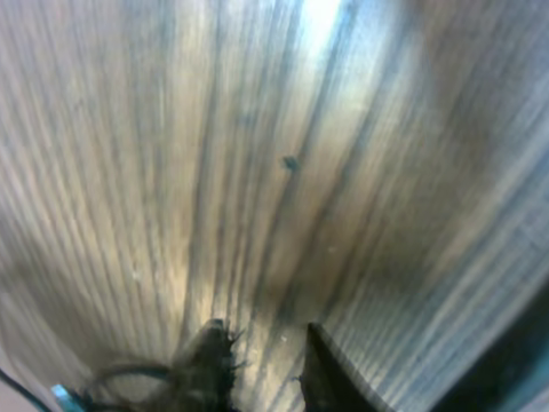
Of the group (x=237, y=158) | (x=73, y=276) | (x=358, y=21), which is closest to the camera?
(x=358, y=21)

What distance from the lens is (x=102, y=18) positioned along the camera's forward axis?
81 millimetres

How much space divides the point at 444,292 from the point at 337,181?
0.112 ft

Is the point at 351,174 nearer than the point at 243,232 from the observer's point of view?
Yes

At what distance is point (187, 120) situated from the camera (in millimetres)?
86

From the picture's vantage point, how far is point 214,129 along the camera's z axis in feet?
0.277

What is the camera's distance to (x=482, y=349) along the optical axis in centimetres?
8.5

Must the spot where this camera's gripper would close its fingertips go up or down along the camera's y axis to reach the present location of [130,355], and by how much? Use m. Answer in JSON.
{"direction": "down", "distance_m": 0.032}

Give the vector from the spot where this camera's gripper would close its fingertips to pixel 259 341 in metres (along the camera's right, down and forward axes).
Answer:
(-0.004, 0.009, 0.024)

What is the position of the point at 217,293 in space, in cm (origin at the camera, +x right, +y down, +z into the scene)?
(-1.8, 2.7, 11.5)

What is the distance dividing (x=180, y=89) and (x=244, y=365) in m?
0.096

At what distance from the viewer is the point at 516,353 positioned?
8.2 centimetres

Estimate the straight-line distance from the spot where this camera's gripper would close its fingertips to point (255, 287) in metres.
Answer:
0.017

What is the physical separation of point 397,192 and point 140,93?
0.207 ft

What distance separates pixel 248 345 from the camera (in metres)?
0.122

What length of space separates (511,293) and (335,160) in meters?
0.045

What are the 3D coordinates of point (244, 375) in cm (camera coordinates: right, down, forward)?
(-1.1, 6.1, 13.4)

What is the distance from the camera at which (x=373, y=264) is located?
8.5cm

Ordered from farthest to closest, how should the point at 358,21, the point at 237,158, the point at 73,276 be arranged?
the point at 73,276 > the point at 237,158 > the point at 358,21

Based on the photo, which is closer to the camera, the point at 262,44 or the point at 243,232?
the point at 262,44

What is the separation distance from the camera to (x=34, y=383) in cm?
25.3

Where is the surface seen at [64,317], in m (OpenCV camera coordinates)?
(-0.099, 0.053, 0.174)

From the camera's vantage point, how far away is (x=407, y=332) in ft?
0.301

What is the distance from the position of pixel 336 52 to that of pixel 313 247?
4.5 centimetres

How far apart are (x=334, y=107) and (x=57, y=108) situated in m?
0.079

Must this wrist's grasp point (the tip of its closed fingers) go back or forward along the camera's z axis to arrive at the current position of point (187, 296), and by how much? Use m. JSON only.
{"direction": "forward", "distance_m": 0.028}

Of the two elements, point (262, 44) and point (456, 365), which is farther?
point (456, 365)
